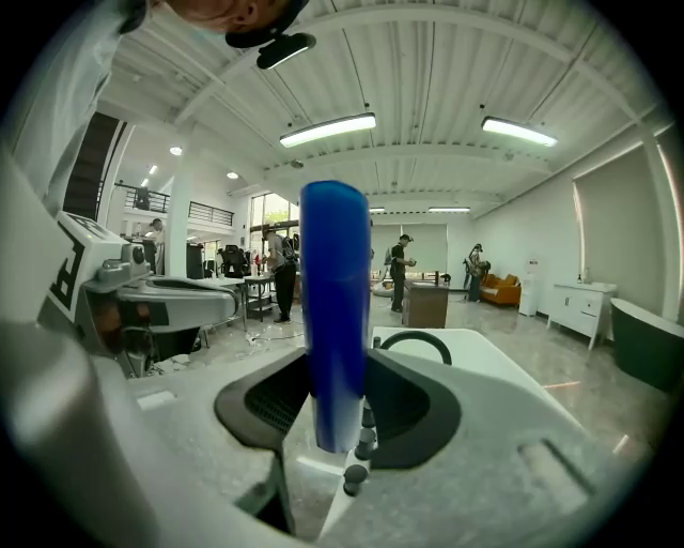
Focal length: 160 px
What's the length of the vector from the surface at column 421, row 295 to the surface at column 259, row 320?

Around 2.58m

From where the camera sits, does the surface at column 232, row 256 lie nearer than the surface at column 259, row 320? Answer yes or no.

No

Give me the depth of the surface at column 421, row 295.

Around 1.81m

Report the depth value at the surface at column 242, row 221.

Around 5.26m

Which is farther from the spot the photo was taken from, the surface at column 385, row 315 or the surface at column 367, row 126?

The surface at column 385, row 315

